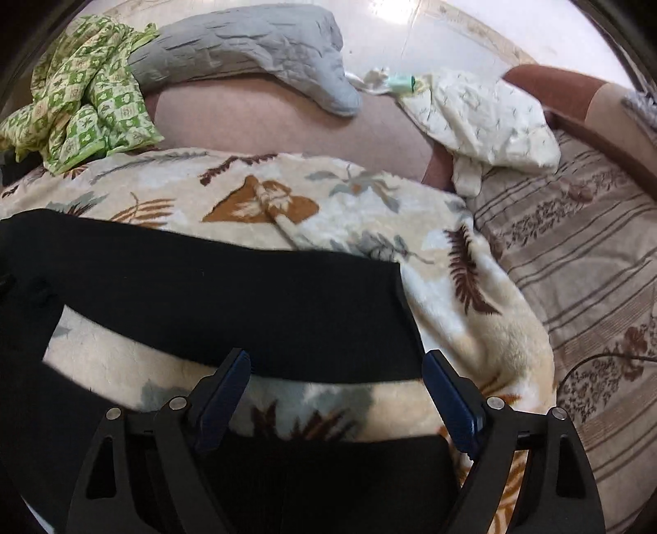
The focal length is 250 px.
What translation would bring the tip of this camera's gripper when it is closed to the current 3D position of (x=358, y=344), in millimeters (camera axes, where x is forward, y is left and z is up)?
(40, -15, -6)

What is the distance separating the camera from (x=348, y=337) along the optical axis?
171mm

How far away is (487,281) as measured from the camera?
0.23 m

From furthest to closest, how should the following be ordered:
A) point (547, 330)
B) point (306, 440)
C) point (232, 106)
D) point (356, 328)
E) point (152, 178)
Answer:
point (232, 106) > point (152, 178) > point (547, 330) > point (356, 328) > point (306, 440)

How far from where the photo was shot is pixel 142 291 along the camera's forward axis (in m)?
0.14

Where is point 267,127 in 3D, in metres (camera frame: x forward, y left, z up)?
(0.412, 0.132, 0.301)

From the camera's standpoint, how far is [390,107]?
0.42m

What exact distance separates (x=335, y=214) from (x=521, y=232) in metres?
0.30

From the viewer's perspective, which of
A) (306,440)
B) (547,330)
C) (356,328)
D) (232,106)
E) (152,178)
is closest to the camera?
(306,440)

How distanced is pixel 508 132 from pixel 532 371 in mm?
456

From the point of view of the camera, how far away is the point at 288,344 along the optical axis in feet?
0.52

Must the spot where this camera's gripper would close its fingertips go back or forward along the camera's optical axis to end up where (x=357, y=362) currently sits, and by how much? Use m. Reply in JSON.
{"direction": "forward", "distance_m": 0.033}

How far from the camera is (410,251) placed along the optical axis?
10.82 inches

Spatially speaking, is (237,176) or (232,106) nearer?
(237,176)

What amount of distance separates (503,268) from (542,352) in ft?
0.73

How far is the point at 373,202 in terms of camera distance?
331mm

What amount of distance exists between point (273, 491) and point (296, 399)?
0.06m

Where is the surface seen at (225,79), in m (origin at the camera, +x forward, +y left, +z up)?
(0.348, 0.219, 0.407)

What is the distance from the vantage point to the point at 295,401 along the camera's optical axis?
0.464 feet

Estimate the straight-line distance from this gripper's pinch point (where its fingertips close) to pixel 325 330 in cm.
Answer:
4.2

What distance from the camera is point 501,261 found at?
0.33 meters

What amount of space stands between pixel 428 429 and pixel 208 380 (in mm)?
140

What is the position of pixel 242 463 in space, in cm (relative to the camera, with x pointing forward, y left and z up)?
(10.5, 5.0, -9.9)

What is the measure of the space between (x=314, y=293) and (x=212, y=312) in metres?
0.08

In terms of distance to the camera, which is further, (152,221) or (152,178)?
(152,178)

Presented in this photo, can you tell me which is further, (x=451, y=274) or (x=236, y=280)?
(x=451, y=274)

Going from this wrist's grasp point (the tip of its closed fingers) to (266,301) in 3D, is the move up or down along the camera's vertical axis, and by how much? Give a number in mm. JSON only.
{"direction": "up", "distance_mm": 23}
